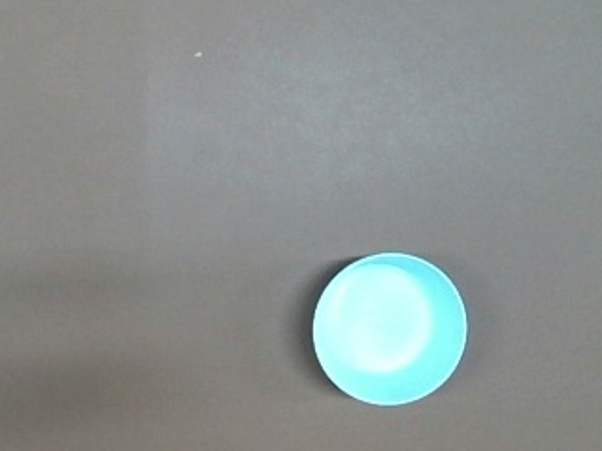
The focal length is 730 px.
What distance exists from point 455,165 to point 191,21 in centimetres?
24.4

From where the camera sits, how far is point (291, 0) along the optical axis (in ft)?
1.955

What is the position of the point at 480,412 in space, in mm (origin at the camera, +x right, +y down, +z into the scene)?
(148, 157, 632)

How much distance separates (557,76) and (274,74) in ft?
0.751

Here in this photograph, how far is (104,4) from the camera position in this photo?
577mm

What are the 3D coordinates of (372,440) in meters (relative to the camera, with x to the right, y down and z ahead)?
(0.059, 0.181, 0.622)

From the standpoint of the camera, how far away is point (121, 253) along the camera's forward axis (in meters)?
0.588

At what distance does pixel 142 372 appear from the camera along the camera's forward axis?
59.4 centimetres

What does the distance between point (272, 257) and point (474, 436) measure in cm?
22.9

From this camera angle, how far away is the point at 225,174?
59.6 cm

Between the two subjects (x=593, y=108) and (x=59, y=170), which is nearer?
(x=59, y=170)

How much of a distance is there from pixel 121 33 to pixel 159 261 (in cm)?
18.7

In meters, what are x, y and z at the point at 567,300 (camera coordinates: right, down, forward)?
(0.217, 0.063, 0.637)

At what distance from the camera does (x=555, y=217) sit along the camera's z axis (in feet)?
2.073

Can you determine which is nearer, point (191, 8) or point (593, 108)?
point (191, 8)

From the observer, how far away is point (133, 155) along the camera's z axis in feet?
1.920

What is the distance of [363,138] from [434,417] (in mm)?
241

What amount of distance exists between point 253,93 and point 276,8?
70mm

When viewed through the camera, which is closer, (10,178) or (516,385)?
(10,178)

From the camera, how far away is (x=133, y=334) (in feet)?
1.940

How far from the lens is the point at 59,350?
58.4 cm
